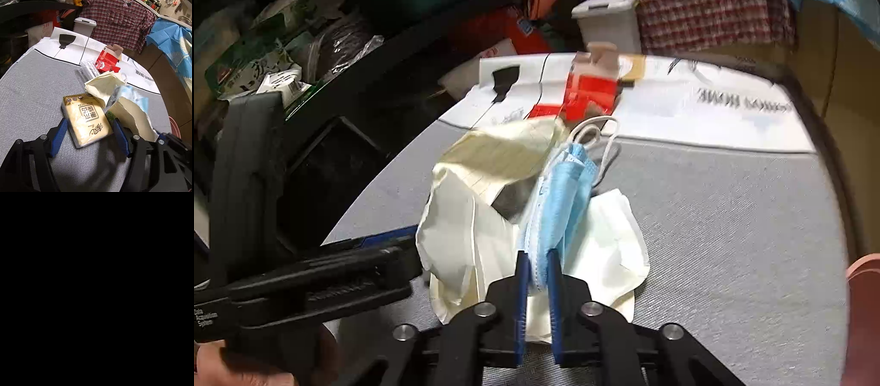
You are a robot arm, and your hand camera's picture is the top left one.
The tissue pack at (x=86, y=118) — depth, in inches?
approx. 4 inches

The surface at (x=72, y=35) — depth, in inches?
approx. 9 inches

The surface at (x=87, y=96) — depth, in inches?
approx. 5 inches

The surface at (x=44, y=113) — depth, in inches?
approx. 5 inches

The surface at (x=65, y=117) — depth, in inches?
approx. 5 inches

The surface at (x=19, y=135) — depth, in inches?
approx. 3 inches

